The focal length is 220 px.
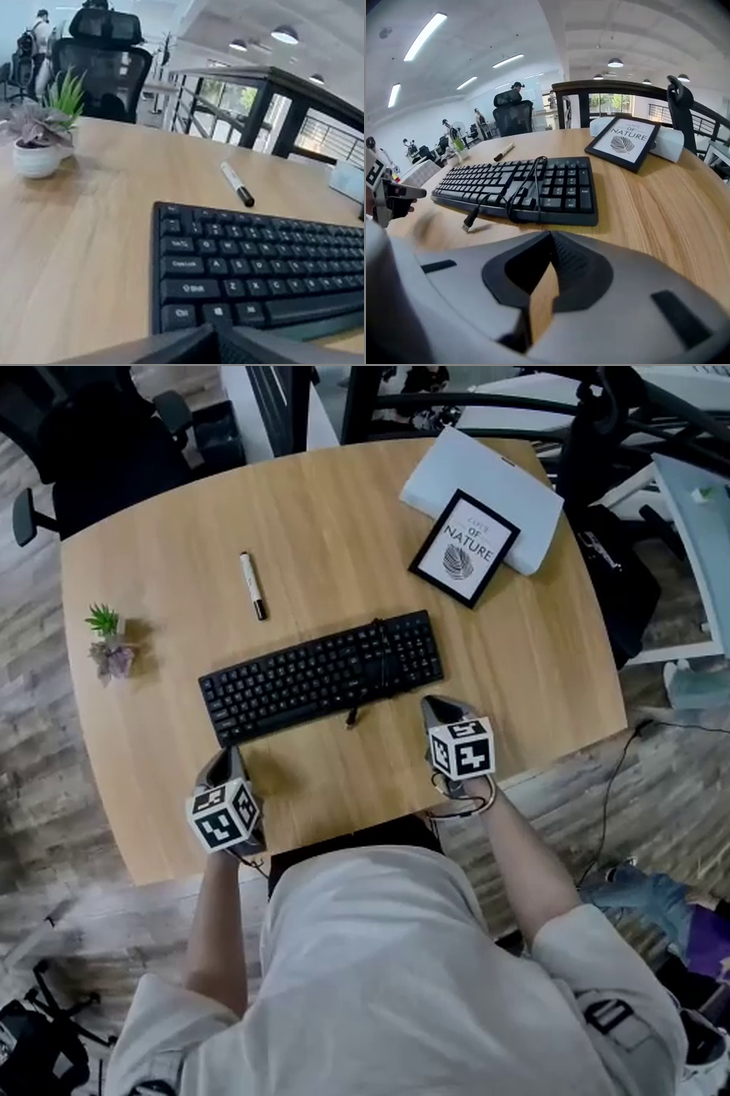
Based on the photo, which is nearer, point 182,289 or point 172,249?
point 182,289

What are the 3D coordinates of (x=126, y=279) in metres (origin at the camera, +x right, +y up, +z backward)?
(-0.046, -0.076, -0.160)

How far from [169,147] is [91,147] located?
162 millimetres

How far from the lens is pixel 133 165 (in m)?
0.356

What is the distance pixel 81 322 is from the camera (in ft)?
0.393

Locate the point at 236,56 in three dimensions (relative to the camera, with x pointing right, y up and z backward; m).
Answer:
(1.655, 4.125, -6.609)

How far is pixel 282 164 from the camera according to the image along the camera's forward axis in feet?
1.976

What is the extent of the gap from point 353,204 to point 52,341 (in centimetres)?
62.6

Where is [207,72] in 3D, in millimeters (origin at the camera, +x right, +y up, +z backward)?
(163, 774, -1479)

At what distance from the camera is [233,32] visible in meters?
5.882

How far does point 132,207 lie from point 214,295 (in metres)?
0.155

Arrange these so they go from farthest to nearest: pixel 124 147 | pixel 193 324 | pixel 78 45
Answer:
pixel 78 45 > pixel 124 147 > pixel 193 324

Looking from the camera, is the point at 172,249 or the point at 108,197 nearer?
the point at 172,249

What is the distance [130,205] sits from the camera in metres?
0.253

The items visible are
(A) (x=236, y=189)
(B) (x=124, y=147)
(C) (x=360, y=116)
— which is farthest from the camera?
(C) (x=360, y=116)

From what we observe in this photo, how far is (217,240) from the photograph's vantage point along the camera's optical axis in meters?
0.175

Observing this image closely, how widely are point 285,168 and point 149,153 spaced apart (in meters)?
0.377

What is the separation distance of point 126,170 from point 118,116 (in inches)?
38.64

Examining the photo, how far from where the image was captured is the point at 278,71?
24.73 inches

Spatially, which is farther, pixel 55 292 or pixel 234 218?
pixel 234 218

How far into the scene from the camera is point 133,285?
15.6cm

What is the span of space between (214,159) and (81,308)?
1.294 feet

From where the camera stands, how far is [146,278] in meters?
0.164
